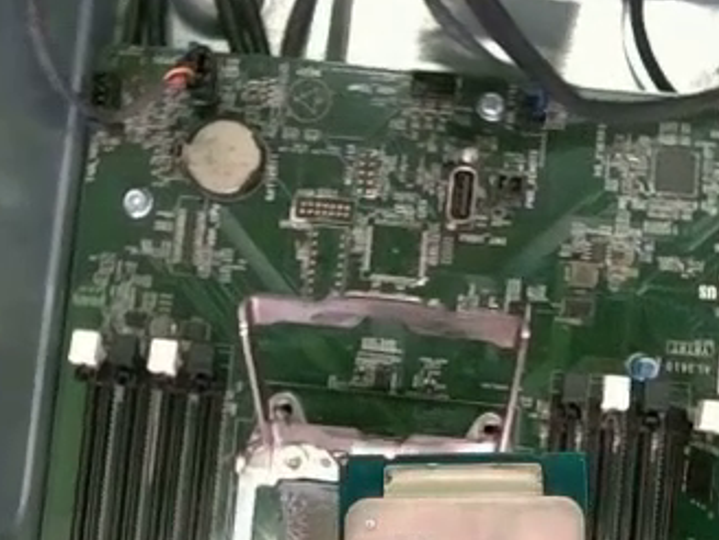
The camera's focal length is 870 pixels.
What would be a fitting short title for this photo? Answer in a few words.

Computer motherboard with open CPU socket

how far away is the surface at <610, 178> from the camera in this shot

23.5 centimetres

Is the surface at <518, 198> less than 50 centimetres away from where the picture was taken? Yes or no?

Yes

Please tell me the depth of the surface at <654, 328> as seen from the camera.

23.1 centimetres

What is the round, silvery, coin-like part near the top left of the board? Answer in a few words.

A coin cell battery

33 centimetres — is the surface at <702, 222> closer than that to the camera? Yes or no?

Yes

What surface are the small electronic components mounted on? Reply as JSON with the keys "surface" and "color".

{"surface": "circuit board", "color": "green"}

